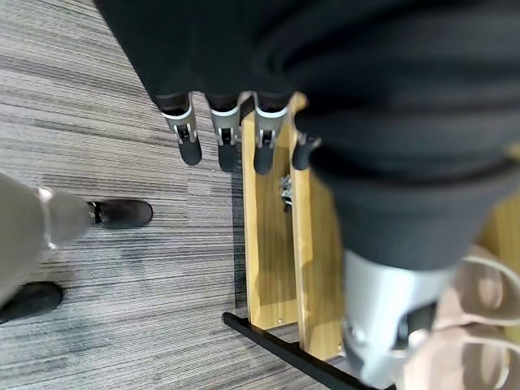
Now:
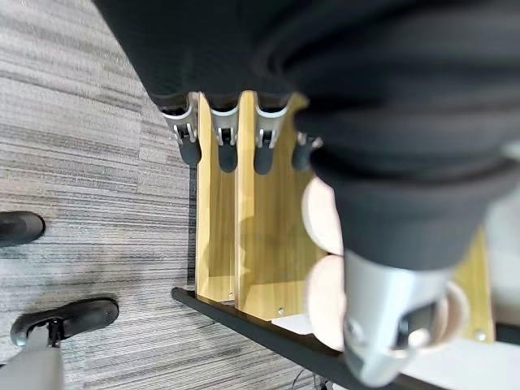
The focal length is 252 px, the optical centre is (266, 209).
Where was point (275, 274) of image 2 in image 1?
[333, 311]
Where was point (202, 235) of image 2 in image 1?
[252, 265]
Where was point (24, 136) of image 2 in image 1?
[88, 185]
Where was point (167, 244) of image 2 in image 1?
[216, 272]
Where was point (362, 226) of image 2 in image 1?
on the gripper
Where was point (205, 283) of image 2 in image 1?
[258, 313]
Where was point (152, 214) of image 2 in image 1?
[201, 245]
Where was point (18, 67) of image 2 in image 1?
[75, 118]
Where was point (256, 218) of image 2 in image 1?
[314, 262]
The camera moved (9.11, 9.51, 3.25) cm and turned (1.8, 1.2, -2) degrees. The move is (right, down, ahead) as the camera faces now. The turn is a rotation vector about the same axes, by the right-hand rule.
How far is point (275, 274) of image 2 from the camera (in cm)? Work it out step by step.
In image 1: (333, 311)
Lens distortion: small
With the camera's turn undone = (333, 311) rotated by (-1.8, -1.2, 2) degrees = (324, 322)
Disparity in x = 324 - 275 = 49 px
Pixels from centre = 324 - 266 = 58 px
Depth = (focal length * move right - pixels from centre * move ahead) / disparity = (252 * 9.11 - 58 * 3.25) / 49 = (2295.72 - 188.5) / 49 = 2107.22 / 49 = 43.0 cm
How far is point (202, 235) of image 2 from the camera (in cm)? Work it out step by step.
In image 1: (252, 265)
Lens distortion: small
With the camera's turn undone = (252, 265) rotated by (-1.8, -1.2, 2) degrees = (244, 273)
Disparity in x = 244 - 202 = 42 px
Pixels from centre = 244 - 266 = -22 px
Depth = (focal length * move right - pixels from centre * move ahead) / disparity = (252 * 9.11 - (-22) * 3.25) / 42 = (2295.72 - (-71.5)) / 42 = 2367.22 / 42 = 56.4 cm
